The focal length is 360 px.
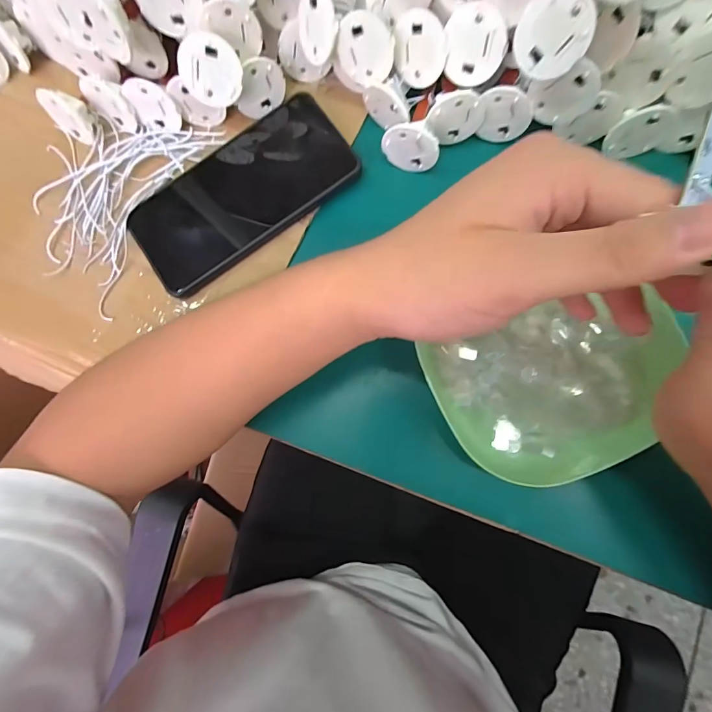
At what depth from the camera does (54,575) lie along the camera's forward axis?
0.570 feet

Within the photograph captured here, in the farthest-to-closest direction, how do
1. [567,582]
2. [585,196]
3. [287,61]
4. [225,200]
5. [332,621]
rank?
[225,200]
[567,582]
[332,621]
[287,61]
[585,196]

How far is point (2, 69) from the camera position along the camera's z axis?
292 millimetres

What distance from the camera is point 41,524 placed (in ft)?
0.59

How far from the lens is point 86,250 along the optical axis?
274 millimetres

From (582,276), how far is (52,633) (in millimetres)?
251

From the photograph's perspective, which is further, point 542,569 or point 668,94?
point 542,569

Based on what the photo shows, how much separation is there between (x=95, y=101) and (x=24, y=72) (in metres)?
0.10

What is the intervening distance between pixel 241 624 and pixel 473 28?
44.0cm

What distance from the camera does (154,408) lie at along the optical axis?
0.20 meters

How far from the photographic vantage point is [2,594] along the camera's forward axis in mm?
158

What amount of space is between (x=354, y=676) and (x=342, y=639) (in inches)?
1.12

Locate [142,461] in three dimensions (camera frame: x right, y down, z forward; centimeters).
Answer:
(-11.9, 5.8, 20.2)

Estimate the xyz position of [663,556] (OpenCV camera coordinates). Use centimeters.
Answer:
(18.9, 12.3, 22.3)

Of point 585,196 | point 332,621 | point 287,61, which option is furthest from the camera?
point 332,621

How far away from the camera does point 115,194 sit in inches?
10.77

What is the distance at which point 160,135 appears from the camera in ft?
0.90

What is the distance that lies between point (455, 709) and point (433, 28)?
1.535ft

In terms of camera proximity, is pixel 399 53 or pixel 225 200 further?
pixel 225 200

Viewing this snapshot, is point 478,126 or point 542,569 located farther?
point 542,569

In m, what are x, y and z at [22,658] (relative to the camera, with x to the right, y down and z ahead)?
(-0.135, 0.123, 0.148)

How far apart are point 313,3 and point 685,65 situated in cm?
22.2

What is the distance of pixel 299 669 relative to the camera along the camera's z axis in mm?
262
